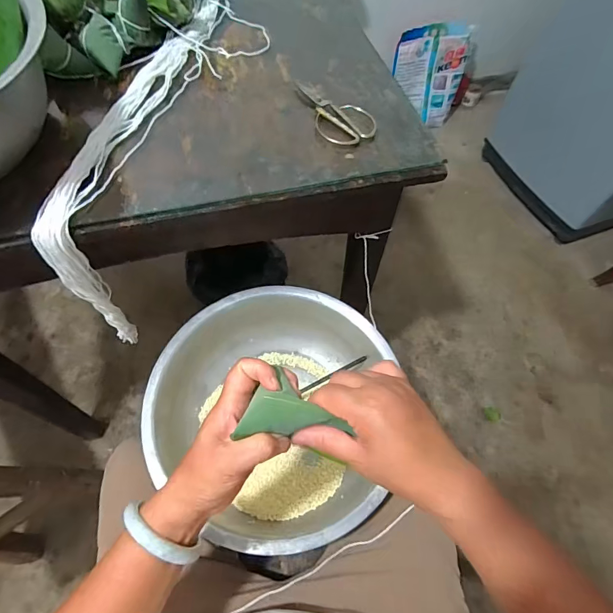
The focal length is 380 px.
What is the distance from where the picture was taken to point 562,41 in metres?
1.273

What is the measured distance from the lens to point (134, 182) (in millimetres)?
445

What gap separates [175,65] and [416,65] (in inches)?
51.79

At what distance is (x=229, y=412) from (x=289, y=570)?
355mm

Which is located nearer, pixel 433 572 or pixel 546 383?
pixel 433 572

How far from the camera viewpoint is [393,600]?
18.85 inches

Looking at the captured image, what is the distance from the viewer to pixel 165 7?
519mm

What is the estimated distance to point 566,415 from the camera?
116.1cm

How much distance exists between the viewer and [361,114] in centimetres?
50.9

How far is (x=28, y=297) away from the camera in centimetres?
122.7

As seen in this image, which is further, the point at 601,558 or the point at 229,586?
the point at 601,558

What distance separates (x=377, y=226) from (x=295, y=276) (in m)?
0.781

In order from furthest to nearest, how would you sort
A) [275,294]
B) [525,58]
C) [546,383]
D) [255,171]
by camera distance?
[525,58] > [546,383] > [275,294] > [255,171]

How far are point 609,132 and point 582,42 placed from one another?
29.9cm

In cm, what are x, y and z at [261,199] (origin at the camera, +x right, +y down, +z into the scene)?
(-5.3, -12.6, 45.3)

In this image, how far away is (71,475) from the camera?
820 millimetres

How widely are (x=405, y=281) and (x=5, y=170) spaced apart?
113.1 cm

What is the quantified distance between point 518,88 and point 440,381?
116.4 cm

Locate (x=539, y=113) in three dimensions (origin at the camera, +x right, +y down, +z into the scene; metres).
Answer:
(0.867, -0.718, 1.428)

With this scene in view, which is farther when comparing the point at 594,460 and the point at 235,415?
the point at 594,460

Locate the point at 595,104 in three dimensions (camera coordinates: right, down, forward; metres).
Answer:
(0.938, -0.656, 1.243)

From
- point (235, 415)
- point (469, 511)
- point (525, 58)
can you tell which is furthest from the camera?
point (525, 58)

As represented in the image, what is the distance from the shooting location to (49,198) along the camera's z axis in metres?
0.408
